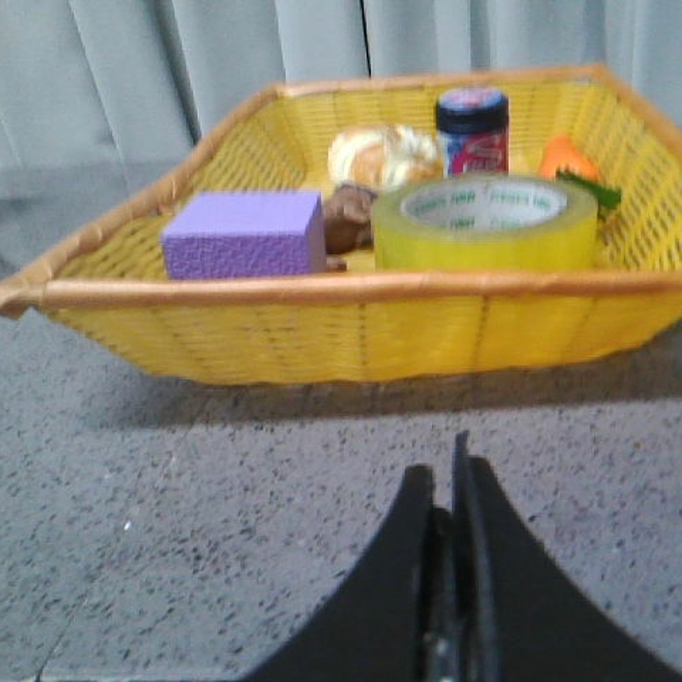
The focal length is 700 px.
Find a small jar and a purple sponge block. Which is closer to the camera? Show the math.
Small jar: pixel (473, 114), depth ≈ 43.2 cm
Purple sponge block: pixel (228, 233), depth ≈ 29.4 cm
Comparison: 29.4 < 43.2
Closer to the camera: purple sponge block
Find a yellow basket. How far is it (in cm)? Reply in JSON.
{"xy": [341, 326], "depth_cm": 26.7}
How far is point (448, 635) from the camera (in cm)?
9.5
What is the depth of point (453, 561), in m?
0.096
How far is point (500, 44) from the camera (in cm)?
69.4
